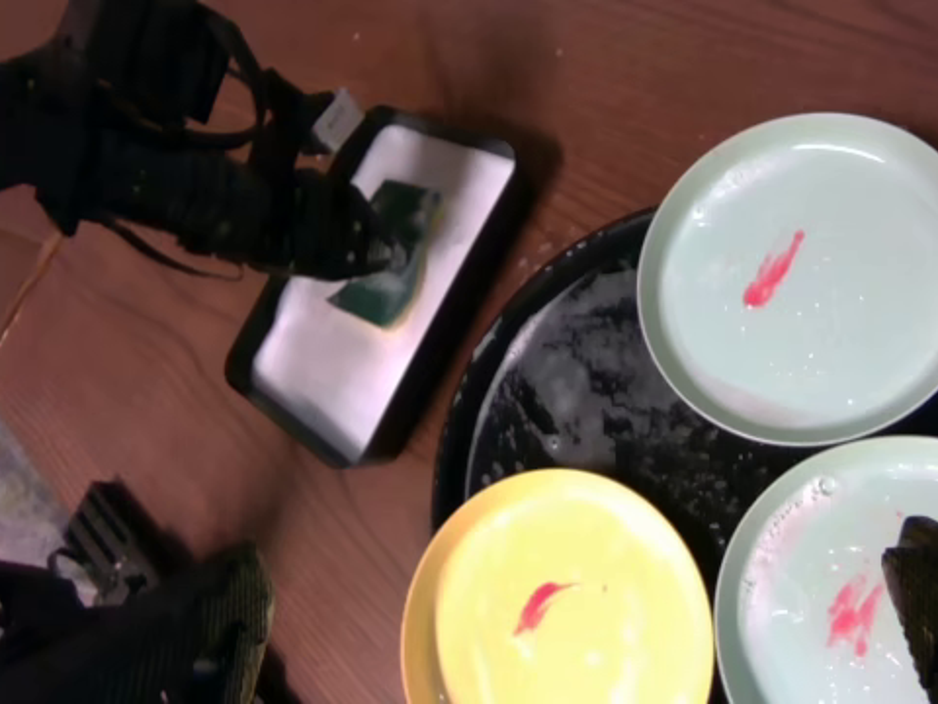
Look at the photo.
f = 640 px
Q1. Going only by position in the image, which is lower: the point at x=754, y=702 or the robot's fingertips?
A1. the point at x=754, y=702

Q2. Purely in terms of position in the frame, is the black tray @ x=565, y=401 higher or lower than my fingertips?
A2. higher

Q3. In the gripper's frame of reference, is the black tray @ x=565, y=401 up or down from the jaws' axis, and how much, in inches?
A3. down by 5.4

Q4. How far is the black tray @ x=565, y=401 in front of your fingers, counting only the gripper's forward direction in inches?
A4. 11.9

